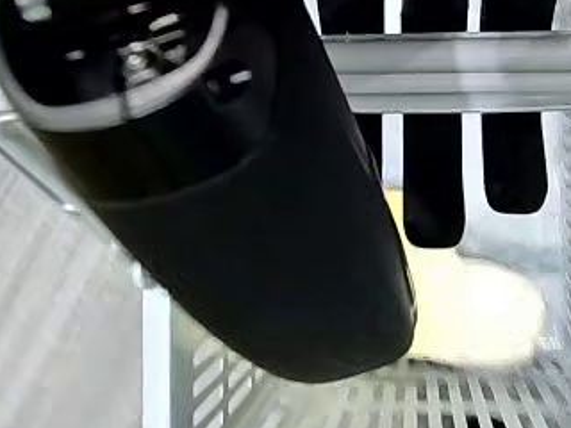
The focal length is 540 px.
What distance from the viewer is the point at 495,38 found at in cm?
9.5

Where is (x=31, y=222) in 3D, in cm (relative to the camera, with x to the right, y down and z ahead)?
(-38.7, 0.6, 94.4)

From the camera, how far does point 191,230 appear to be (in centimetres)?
7.0

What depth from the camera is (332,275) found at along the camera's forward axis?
0.265 ft

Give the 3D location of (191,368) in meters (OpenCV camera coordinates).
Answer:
(-0.045, 0.077, 0.303)

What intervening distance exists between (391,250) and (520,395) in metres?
0.272

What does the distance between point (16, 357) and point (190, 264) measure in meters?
0.926

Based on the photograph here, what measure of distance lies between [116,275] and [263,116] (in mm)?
820

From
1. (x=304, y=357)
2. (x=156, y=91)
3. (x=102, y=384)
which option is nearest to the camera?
(x=156, y=91)

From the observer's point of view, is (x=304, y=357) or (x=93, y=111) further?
(x=304, y=357)

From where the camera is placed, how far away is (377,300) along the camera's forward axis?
0.285ft

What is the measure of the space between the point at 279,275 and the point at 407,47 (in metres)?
0.050

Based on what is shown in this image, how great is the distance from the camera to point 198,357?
1.002 ft

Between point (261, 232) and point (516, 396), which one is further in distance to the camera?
point (516, 396)

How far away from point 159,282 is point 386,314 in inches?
1.39

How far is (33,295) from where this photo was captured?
2.993 ft

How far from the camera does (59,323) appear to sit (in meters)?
0.877

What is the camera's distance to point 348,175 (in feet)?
0.253

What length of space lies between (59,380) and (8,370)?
9.9 cm

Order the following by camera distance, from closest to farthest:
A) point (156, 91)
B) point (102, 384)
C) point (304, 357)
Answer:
point (156, 91) < point (304, 357) < point (102, 384)

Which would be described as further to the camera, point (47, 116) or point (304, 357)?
point (304, 357)

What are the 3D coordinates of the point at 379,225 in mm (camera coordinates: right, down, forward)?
(15, 2, 85)

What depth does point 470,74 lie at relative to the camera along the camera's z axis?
9.4 centimetres
